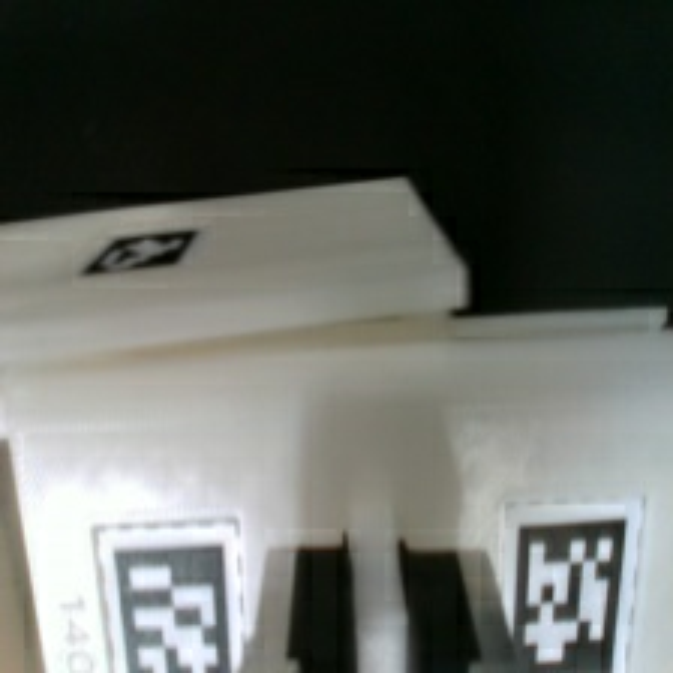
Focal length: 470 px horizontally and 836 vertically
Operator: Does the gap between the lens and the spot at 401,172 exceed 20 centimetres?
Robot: No.
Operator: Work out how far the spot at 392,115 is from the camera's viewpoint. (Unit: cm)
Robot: Looks like 13.0 centimetres.
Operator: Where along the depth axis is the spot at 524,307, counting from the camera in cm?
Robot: 14.2 centimetres from the camera.
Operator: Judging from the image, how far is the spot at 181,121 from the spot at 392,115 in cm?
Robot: I'd say 5.7 centimetres.
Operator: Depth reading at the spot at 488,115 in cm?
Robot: That's 13.2 centimetres.
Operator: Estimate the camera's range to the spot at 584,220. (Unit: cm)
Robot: Roughly 13.8 centimetres from the viewpoint.
